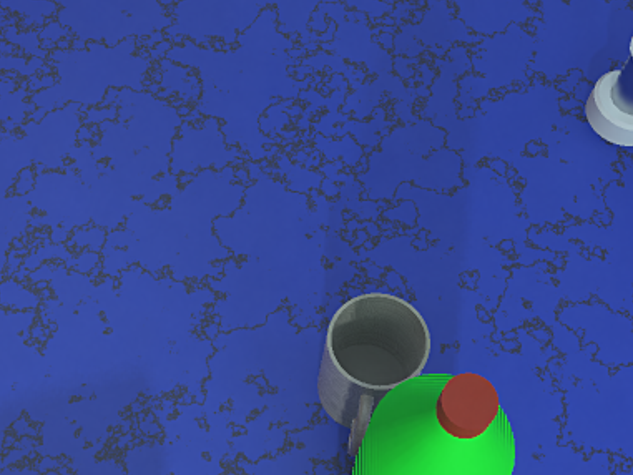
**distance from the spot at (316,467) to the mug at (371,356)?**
0.106 m

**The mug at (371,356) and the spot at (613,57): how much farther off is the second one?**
0.191 m

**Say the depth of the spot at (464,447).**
0.482 m

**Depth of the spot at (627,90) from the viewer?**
0.892 m

